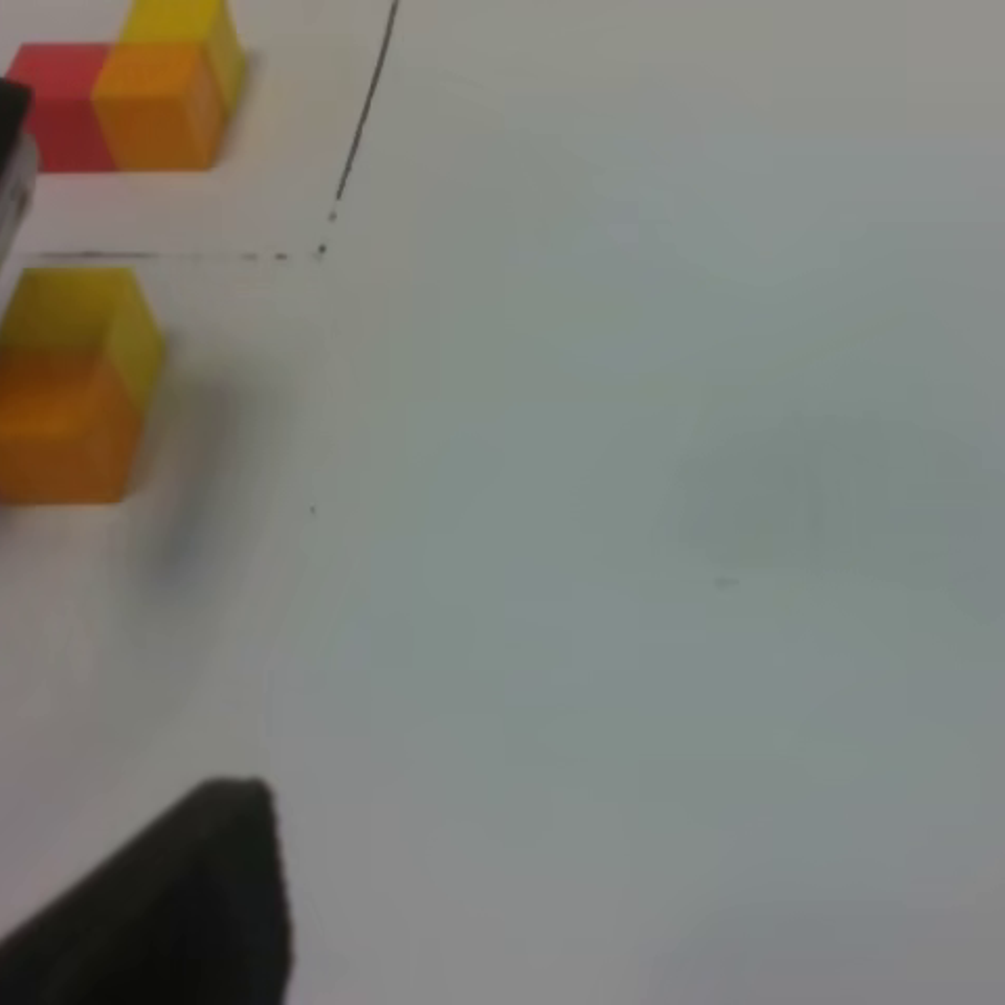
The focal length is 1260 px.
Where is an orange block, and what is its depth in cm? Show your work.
Location: (158, 99)
Endpoints: (95, 109), (223, 105)
Apparent size = sqrt((223 - 95)^2 + (109 - 105)^2) = 128 px
Actual size: about 5.5 cm
Depth = focal length * actual size / apparent size = 1260 * 5.5 / 128 = 54.1 cm
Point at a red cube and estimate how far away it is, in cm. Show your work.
Location: (59, 72)
Endpoints: (58, 45), (65, 170)
Apparent size = sqrt((65 - 58)^2 + (170 - 45)^2) = 125 px
Actual size: about 5.2 cm
Depth = focal length * actual size / apparent size = 1260 * 5.2 / 125 = 52.4 cm
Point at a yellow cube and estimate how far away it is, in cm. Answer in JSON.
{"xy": [68, 313], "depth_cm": 45.8}
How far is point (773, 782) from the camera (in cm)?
38.0
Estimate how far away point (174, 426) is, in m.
0.482
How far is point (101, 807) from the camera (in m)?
0.384
